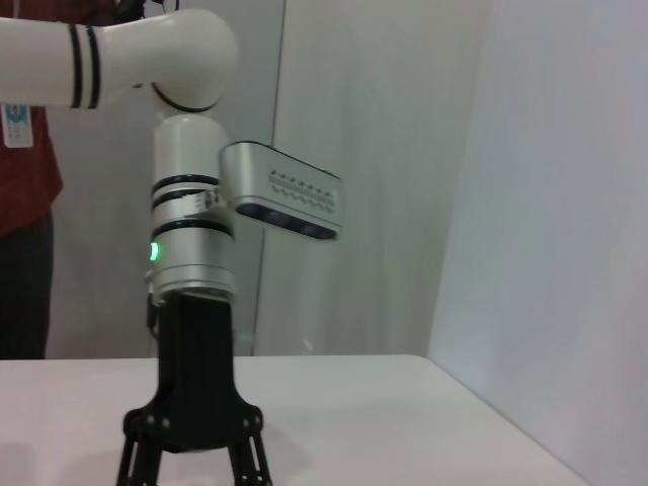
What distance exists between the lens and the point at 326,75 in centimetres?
159.8

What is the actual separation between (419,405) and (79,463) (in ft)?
1.227

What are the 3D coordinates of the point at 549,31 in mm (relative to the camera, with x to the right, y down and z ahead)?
(248, -242, 703)

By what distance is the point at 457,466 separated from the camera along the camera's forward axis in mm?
607

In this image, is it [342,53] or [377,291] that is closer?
[377,291]

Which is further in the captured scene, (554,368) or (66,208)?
(66,208)

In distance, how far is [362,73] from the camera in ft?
4.592

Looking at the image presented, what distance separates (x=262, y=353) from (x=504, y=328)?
4.486ft

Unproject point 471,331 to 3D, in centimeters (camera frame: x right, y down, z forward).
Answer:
(18.2, 11.2, 79.6)

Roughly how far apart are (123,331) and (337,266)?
0.856 meters

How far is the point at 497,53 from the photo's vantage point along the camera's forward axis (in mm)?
787

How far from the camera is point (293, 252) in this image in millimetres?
1777

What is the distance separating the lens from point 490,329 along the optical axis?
76.1cm

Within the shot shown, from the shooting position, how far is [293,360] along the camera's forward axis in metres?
0.792

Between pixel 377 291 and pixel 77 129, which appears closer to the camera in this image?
pixel 377 291

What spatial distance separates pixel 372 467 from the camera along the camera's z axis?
0.582 meters

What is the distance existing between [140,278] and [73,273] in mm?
192

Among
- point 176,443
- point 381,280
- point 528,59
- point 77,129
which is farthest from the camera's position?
point 77,129

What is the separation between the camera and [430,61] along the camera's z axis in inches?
44.78

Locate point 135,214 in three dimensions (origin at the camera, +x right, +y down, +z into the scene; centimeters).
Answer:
(-59.4, -9.3, 187.0)

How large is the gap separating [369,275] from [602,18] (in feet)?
2.593

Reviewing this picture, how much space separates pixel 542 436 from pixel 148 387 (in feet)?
1.416

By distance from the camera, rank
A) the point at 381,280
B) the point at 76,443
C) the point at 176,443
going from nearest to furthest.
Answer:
the point at 176,443 < the point at 76,443 < the point at 381,280
